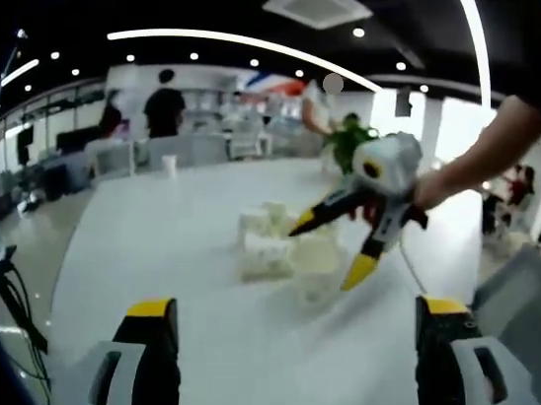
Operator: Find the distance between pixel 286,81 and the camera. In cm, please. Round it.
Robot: 499 cm
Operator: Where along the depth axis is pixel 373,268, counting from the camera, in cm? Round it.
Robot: 21 cm
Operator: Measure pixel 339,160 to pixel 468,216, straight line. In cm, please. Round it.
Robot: 70 cm
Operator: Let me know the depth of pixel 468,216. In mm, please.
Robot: 653 mm
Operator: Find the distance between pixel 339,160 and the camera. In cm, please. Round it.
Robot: 87 cm
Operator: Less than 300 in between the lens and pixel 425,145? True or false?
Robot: true
